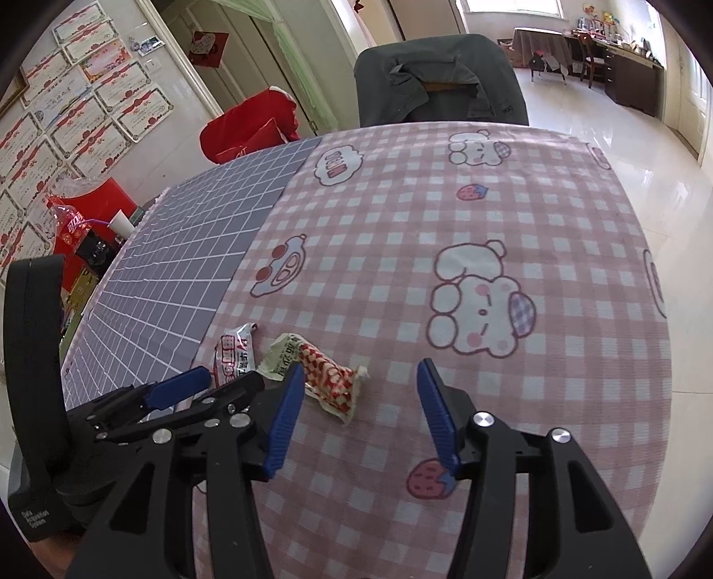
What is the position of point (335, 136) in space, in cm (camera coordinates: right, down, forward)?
(-3.5, -24.2, 35.5)

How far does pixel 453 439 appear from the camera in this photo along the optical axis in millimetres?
70

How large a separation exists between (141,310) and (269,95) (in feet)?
2.54

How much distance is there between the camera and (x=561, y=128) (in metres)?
1.33

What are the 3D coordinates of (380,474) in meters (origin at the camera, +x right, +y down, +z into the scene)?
(0.011, 0.088, 0.118)

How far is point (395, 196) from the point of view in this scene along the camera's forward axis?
226 millimetres

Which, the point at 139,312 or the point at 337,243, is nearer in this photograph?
the point at 337,243

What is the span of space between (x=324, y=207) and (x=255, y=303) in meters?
0.11

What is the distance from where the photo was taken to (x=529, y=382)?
0.12m

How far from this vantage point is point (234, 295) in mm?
232

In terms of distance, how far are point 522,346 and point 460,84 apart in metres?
0.84

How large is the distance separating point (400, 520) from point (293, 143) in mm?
492

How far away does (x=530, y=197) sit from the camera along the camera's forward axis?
175mm

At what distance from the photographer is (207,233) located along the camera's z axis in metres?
0.33

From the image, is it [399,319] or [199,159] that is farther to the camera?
[199,159]

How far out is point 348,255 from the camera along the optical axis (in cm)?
20.6

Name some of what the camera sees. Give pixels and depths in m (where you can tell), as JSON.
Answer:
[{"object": "red chair", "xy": [254, 125], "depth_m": 0.774}, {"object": "checked wrapper", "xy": [330, 381], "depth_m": 0.142}, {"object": "paper cup", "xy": [120, 225]}, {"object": "silver wrapper", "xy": [234, 354], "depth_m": 0.174}]

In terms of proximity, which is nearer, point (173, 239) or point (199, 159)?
point (173, 239)
